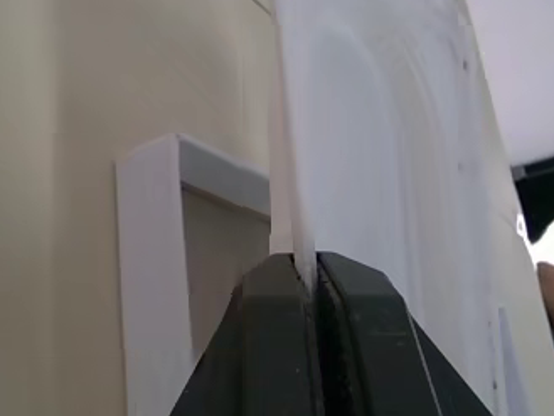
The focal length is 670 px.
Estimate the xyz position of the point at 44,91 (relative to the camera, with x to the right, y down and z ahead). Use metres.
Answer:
(-0.058, -0.029, 0.163)

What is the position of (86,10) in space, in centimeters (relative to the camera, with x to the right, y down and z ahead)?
(-5.4, -5.6, 18.8)

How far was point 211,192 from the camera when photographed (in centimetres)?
20.5

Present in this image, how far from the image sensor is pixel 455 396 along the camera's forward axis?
0.228 ft

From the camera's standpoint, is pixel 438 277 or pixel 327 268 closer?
pixel 327 268

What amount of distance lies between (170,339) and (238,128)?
10.2cm

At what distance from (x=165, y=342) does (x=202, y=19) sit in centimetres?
13.2

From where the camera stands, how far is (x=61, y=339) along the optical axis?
0.144m

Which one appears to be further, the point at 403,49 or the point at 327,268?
the point at 403,49

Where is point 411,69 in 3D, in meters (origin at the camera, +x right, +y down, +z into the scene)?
(0.037, -0.039, 0.188)

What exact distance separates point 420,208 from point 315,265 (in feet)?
0.312

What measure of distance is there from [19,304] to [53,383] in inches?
0.72

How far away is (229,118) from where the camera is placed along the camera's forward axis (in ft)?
0.783

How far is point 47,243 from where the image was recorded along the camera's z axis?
150mm

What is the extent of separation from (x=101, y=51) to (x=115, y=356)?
87 mm

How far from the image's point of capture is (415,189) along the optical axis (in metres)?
0.180

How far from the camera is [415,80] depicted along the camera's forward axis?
188 millimetres

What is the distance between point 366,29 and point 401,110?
0.079ft

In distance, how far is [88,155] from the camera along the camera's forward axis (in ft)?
0.558

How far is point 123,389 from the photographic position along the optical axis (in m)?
0.156
